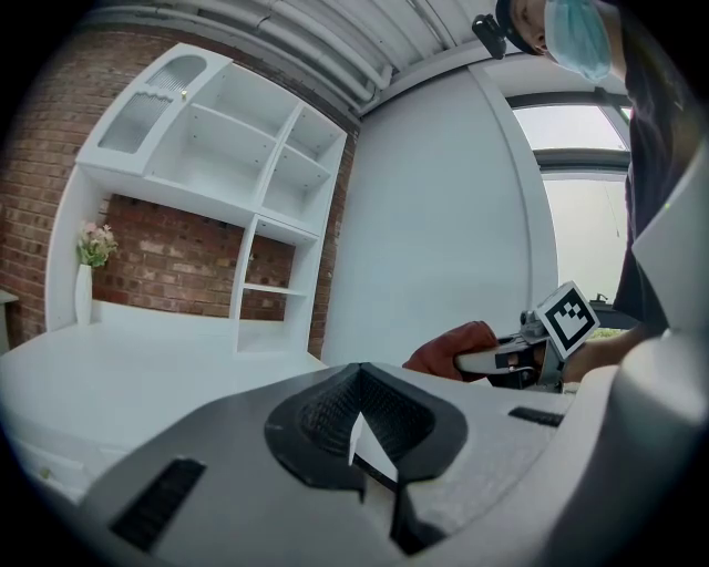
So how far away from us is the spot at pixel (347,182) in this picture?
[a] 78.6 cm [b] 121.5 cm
[b]
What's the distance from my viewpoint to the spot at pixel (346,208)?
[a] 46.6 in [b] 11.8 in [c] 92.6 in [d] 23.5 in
[a]
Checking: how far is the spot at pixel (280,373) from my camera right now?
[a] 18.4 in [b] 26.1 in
[a]
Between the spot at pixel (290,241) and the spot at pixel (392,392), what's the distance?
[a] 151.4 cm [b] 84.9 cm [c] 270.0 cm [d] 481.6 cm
[b]
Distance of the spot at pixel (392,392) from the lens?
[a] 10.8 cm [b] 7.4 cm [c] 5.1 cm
[b]
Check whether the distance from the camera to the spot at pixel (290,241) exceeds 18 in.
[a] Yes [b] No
[a]
